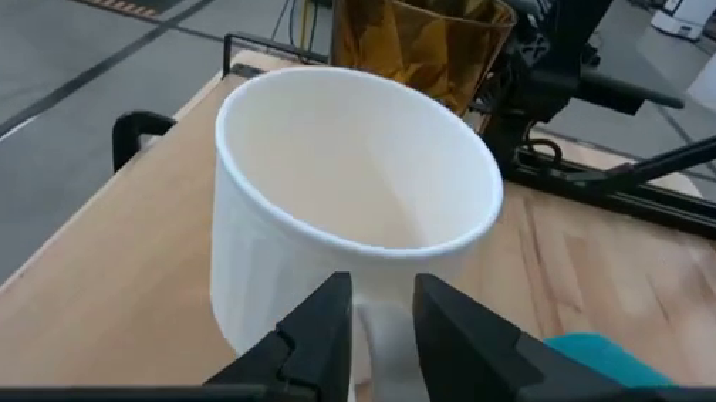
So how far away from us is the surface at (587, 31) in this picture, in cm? 48.9 cm
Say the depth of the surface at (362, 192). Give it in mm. 190 mm
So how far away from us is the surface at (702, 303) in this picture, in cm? 52.2 cm
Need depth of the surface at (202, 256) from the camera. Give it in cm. 38.2 cm
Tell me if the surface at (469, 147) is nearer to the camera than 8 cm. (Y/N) N
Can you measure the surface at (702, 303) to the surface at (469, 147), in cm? 51.9 cm
